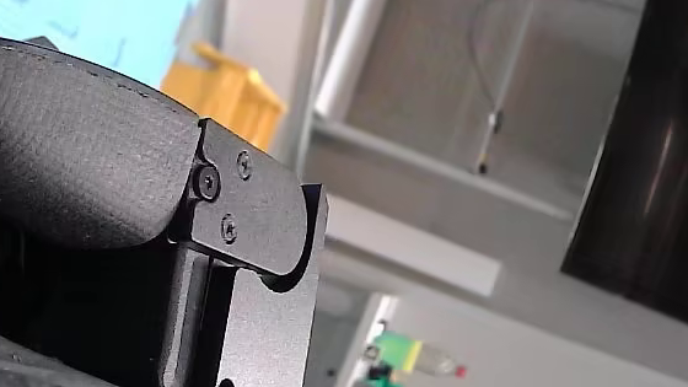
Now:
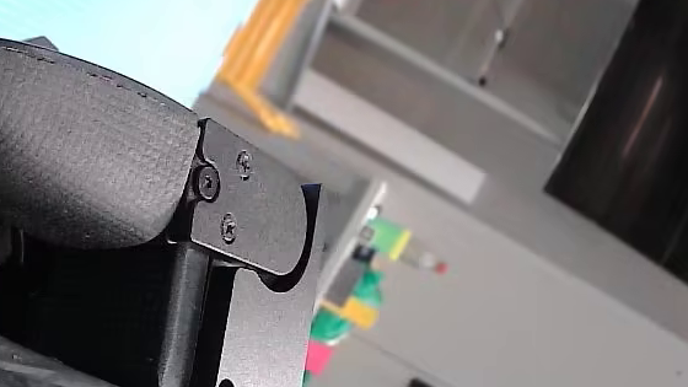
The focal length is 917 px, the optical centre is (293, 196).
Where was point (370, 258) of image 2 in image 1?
[388, 372]
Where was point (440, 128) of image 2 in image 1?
[446, 225]
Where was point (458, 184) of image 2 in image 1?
[473, 278]
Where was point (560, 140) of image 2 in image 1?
[572, 215]
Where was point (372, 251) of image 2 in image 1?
[388, 367]
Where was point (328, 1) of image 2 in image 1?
[309, 111]
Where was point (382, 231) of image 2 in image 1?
[391, 347]
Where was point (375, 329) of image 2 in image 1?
out of view
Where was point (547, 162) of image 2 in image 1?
[561, 242]
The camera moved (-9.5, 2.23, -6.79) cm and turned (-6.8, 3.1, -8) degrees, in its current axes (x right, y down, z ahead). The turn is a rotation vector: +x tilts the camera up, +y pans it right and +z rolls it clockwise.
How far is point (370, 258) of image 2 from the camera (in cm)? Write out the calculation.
In image 1: (388, 372)
Lens distortion: small
Corrected for the turn = (388, 372) rotated by (6.8, -3.1, 8) degrees = (320, 269)
Disparity in x = 320 - 370 = -50 px
Pixels from centre = 320 - 293 = 27 px
Depth = (focal length × move right - pixels from centre × move ahead) / disparity = (917 × (-9.5) - 27 × (-6.79)) / (-50) = (-8711.5 - (-183.33)) / (-50) = -8528.17 / (-50) = 170.6 cm
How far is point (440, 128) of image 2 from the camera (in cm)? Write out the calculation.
In image 1: (446, 225)
Lens distortion: small
Corrected for the turn = (446, 225) rotated by (6.8, -3.1, 8) degrees = (398, 134)
Disparity in x = 398 - 440 = -42 px
Pixels from centre = 398 - 293 = 105 px
Depth = (focal length × move right - pixels from centre × move ahead) / disparity = (917 × (-9.5) - 105 × (-6.79)) / (-42) = (-8711.5 - (-712.95)) / (-42) = -7998.55 / (-42) = 190.4 cm
